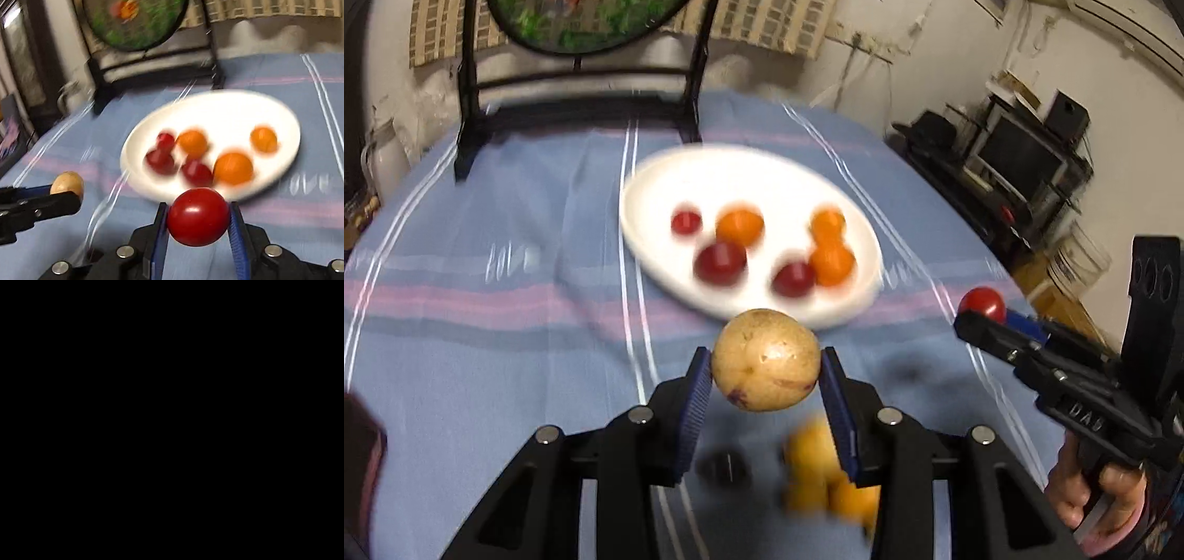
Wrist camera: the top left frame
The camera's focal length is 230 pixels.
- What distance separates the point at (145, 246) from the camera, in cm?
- ~8.1 cm
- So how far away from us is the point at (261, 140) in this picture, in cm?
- ~26.6 cm
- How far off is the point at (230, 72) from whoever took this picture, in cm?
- ~54.9 cm
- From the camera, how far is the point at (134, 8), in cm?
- ~46.9 cm
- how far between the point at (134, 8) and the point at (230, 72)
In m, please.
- ~0.292 m
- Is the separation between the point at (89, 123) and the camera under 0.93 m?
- yes
